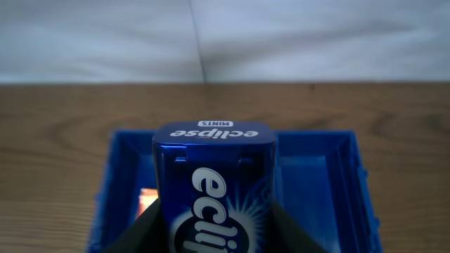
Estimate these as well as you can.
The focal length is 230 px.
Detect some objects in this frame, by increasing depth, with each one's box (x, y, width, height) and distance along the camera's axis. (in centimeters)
orange and white package: [136, 188, 22, 30], 28.9 cm
blue plastic bin: [87, 131, 295, 122], 33.5 cm

